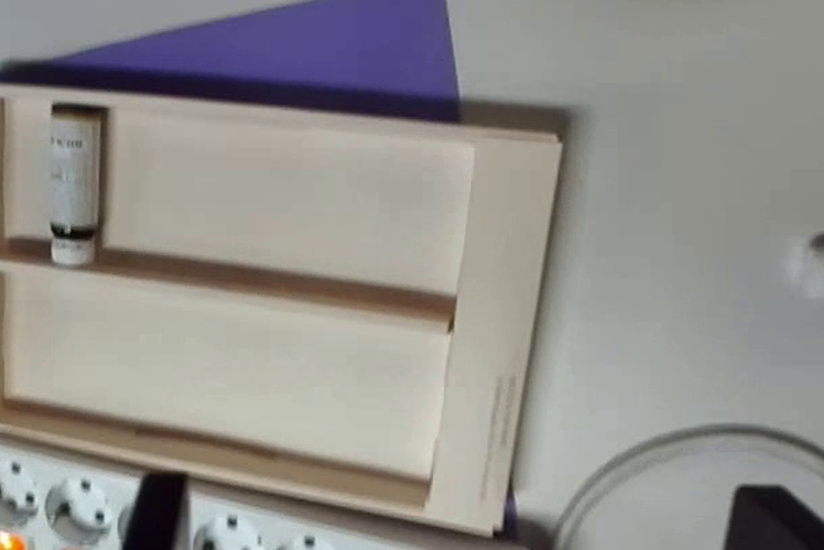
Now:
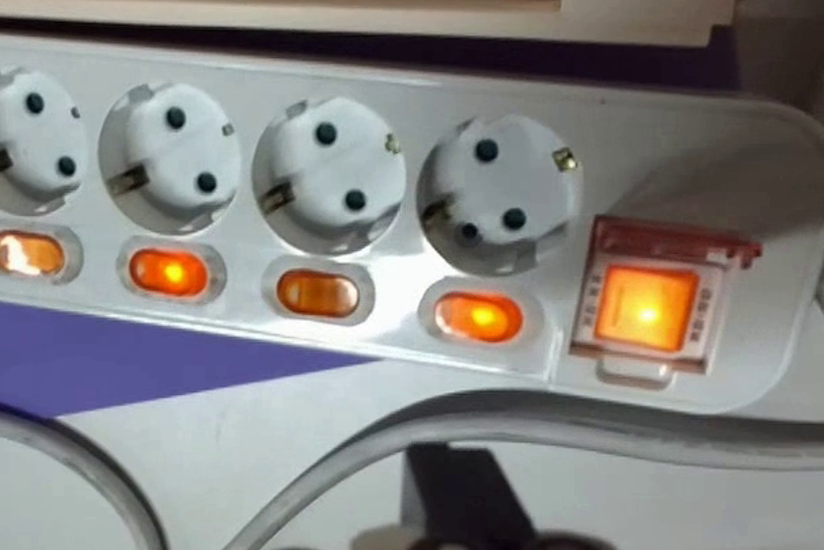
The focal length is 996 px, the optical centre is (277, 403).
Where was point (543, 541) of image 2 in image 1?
on the gripper
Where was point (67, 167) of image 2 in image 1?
hidden
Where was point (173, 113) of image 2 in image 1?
[231, 519]
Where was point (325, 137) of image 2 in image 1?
[308, 543]
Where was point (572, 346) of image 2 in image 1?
out of view
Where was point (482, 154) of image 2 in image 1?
out of view
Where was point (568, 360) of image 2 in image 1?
out of view
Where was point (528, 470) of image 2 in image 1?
out of view
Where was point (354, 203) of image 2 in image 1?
out of view
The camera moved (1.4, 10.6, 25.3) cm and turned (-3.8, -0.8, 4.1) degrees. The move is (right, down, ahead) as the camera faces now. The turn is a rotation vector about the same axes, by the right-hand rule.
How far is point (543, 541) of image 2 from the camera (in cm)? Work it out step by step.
In image 1: it moves with the camera, so can't triangulate
Depth by eye ≈ 13.1 cm
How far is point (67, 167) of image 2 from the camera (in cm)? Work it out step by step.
In image 1: hidden, so can't triangulate
Depth by eye ≈ 28.6 cm
